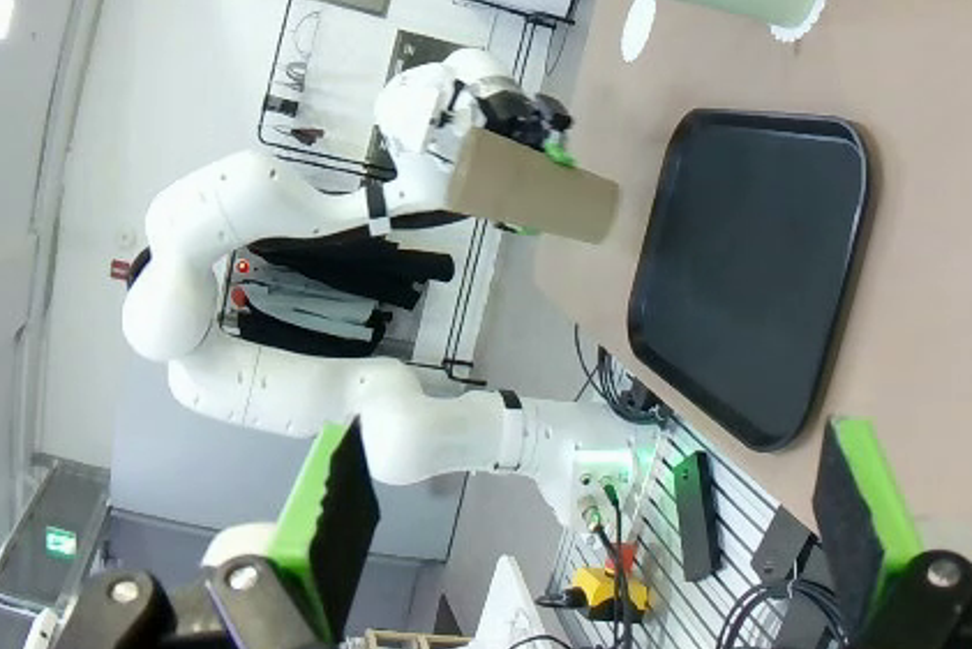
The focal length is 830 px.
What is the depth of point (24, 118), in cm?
346.9
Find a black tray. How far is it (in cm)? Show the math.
Pixel: (753, 243)
Endpoints: (711, 414), (783, 115)
Apparent size = sqrt((783 - 711)^2 + (414 - 115)^2) = 308 px
Physical size ≈ 26.5 cm
Distance from the camera = focal length * physical size / apparent size = 830 * 26.5 / 308 = 71.4 cm
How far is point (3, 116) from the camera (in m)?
3.23
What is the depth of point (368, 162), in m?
4.50
